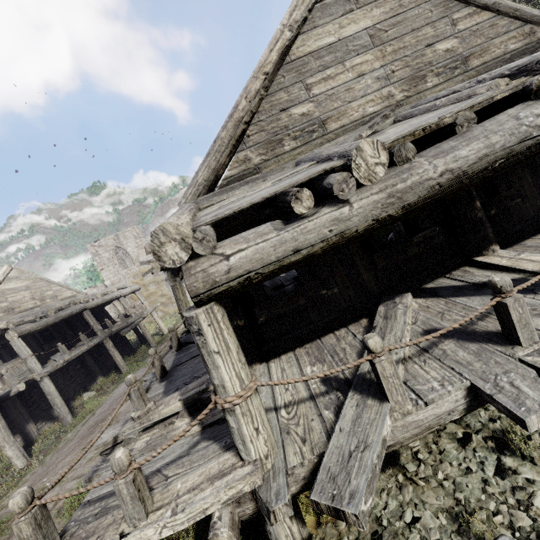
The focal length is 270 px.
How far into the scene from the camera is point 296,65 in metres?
4.96

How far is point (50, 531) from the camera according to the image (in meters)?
2.86

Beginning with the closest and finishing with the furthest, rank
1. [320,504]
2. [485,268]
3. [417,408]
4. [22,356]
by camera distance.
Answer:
[320,504] < [417,408] < [485,268] < [22,356]

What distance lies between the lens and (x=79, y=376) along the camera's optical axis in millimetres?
16469

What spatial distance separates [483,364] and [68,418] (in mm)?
16077

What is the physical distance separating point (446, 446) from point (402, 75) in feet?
20.5

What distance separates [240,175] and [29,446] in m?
15.7

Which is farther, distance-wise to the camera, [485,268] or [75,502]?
[75,502]

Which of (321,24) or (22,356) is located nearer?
(321,24)

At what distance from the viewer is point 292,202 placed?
9.43 feet

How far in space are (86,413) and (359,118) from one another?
15968mm

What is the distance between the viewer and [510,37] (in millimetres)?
5176

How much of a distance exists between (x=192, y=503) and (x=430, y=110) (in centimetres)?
572

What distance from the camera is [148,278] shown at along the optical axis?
107ft

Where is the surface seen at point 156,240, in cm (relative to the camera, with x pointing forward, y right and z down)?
(266, -112, -29)

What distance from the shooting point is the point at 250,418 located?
9.12 ft

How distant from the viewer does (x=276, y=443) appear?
3004mm

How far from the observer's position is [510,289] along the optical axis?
285 cm

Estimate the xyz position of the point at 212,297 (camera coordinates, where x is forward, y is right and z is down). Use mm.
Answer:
(2789, -597, 283)

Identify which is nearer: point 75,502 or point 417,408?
point 417,408

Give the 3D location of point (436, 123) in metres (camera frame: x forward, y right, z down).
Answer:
(2.98, 1.84, -1.61)

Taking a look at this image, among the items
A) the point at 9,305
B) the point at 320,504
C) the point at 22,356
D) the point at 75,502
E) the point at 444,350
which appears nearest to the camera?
the point at 320,504

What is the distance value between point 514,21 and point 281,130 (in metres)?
4.90
